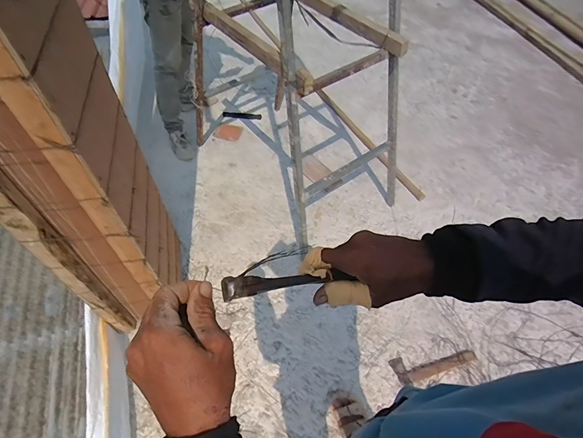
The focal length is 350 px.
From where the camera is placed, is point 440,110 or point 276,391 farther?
point 440,110

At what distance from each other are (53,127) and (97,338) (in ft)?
2.82

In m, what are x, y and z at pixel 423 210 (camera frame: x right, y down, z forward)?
(0.643, -0.043, 1.747)

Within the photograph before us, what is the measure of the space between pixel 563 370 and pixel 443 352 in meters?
1.17

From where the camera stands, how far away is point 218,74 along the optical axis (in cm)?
247.2

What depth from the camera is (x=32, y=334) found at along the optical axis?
1.87 meters

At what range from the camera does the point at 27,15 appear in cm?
60.4

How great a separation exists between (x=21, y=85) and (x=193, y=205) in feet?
3.92

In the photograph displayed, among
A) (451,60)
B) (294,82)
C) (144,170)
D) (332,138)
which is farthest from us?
(451,60)

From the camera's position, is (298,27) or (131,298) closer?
(131,298)

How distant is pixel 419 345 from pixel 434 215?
0.64m

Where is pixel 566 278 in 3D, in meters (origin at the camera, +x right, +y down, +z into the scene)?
(0.279, 0.060, 0.367)

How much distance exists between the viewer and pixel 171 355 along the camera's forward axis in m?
0.26

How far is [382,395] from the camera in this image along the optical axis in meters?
1.27

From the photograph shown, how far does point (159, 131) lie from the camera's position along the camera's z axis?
208.4cm

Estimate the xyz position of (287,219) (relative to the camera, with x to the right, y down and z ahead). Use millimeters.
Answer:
(-20, 4, 1744)

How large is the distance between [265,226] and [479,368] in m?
1.02

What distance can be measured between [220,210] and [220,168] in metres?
0.26

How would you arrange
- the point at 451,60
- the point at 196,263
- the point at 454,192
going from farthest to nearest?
the point at 451,60 > the point at 454,192 > the point at 196,263

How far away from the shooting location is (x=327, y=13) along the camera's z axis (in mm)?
1368

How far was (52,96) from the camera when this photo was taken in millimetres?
649

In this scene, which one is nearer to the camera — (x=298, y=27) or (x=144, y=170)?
(x=144, y=170)

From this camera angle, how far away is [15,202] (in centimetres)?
79.2
